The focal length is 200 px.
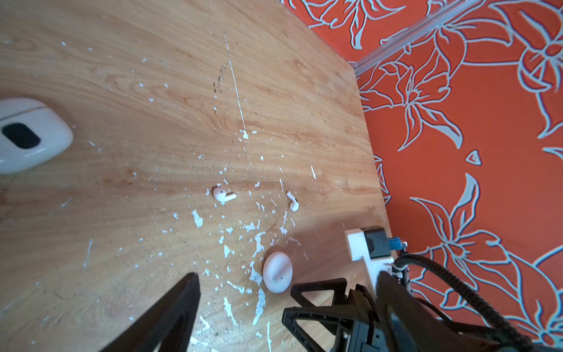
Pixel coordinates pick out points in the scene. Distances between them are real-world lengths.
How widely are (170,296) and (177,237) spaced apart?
0.161 metres

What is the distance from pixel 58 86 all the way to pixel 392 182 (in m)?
0.826

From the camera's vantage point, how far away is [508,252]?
20.74 inches

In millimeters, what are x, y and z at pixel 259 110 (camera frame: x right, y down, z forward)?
(-49, -99, 355)

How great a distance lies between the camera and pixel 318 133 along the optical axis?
480 mm

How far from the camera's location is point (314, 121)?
482mm

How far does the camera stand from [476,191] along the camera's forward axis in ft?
1.884

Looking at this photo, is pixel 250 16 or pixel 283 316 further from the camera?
pixel 250 16

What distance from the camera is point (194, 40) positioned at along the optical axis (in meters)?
0.294

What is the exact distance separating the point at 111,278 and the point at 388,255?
0.281 meters

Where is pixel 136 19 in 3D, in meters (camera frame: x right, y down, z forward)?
(-0.184, -0.171, 0.242)

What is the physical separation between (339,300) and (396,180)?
57.5cm

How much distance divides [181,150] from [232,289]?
0.568ft

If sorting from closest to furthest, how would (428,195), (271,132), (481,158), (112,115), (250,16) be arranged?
(112,115), (271,132), (250,16), (481,158), (428,195)

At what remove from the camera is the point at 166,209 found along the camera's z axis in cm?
21.7

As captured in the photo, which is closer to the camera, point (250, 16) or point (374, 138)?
point (250, 16)

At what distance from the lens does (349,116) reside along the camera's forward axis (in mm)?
635

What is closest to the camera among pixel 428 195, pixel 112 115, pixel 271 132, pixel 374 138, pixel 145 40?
pixel 112 115

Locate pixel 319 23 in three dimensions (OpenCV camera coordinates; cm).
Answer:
(10.3, -42.5, 61.5)

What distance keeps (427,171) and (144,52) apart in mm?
782

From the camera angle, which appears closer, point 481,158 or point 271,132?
point 271,132

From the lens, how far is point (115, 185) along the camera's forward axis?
0.631 ft

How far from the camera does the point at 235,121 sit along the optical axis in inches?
12.27
